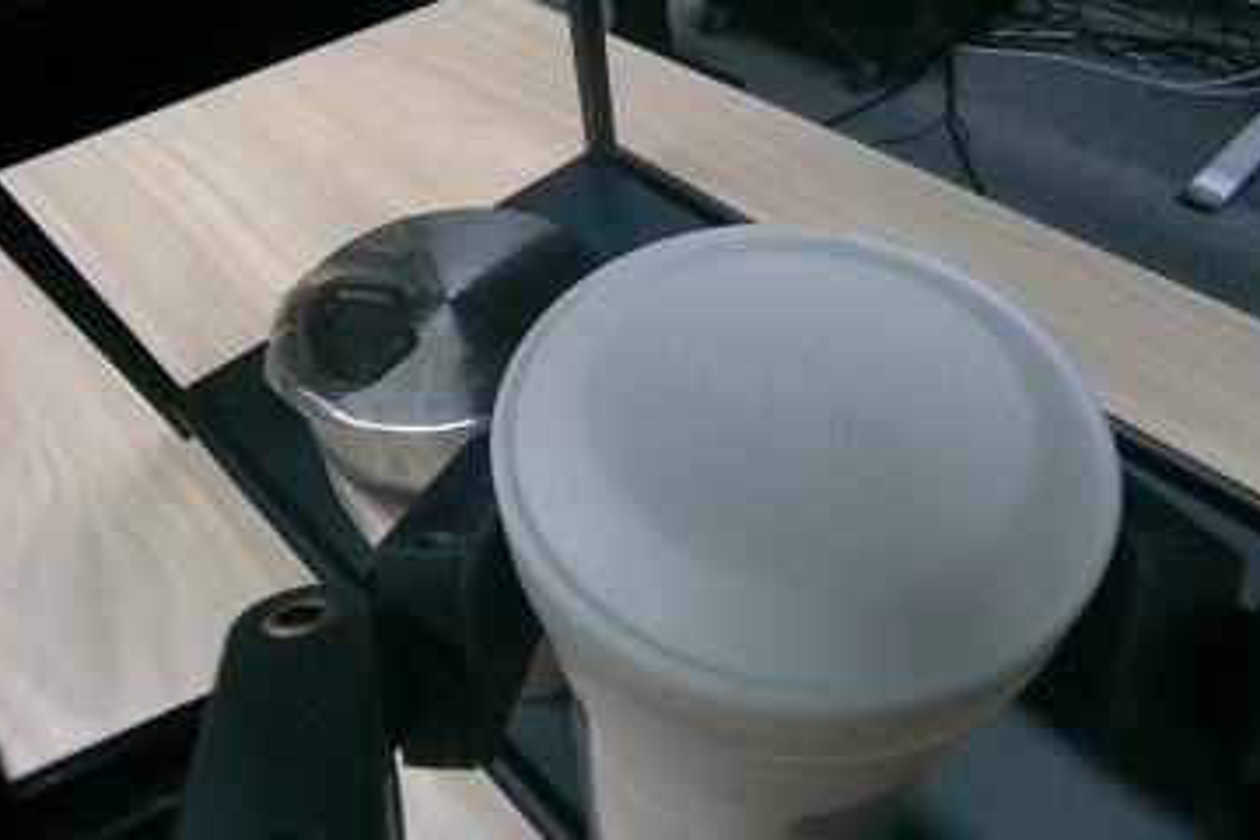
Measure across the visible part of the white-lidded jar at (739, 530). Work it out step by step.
Actual span: about 5.3 cm
Endpoints: (509, 530), (1114, 530)
Apparent span = 1114 - 509 = 605 px
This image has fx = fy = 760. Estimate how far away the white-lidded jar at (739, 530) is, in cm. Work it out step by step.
Depth = focal length * actual span / apparent span = 760 * 5.3 / 605 = 6.7 cm
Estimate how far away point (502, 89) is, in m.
0.480
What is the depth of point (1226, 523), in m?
0.271
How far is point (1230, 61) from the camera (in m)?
1.829
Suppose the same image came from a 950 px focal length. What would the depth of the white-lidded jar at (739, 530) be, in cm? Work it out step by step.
Depth = focal length * actual span / apparent span = 950 * 5.3 / 605 = 8.3 cm
